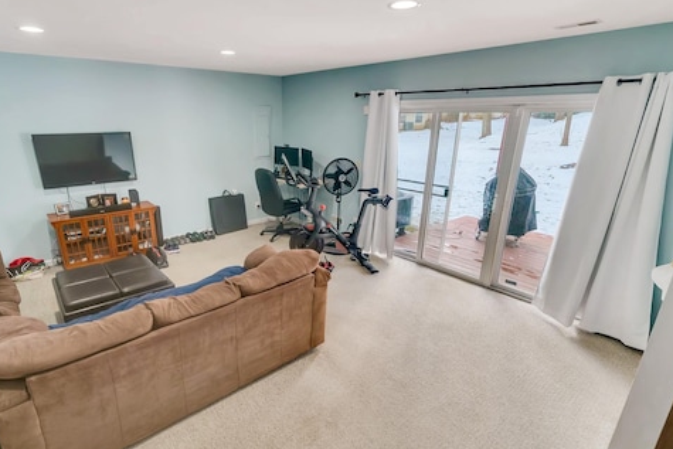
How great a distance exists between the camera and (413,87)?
13.0 ft

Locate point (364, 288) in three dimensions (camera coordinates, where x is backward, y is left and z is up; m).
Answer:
(-3.65, -0.27, -0.67)

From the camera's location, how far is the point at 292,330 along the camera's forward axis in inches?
90.3

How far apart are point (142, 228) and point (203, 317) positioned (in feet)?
9.61

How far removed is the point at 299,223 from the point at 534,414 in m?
4.10

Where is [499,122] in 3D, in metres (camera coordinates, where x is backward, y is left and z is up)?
(-3.53, -1.51, 0.95)

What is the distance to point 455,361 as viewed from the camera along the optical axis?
8.46ft

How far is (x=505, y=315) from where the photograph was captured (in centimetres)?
326

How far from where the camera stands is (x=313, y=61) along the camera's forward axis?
3.88 metres

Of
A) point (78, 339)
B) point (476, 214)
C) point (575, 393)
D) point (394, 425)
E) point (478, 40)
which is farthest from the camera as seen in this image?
point (476, 214)

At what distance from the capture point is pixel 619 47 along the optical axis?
2.74 m

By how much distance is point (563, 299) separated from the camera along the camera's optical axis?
311 cm

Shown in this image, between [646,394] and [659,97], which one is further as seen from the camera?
[659,97]

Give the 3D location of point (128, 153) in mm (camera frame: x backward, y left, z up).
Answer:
(-4038, 2532, 846)

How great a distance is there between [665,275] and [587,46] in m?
1.75

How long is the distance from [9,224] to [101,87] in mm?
1794

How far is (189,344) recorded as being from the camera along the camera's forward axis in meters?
1.74

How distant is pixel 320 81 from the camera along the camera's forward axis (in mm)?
4903

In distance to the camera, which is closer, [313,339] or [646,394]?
[646,394]

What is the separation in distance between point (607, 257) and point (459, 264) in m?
1.46

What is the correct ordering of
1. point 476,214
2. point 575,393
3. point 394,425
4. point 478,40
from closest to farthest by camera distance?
1. point 394,425
2. point 575,393
3. point 478,40
4. point 476,214

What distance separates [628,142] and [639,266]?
893 mm

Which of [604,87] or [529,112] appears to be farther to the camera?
[529,112]
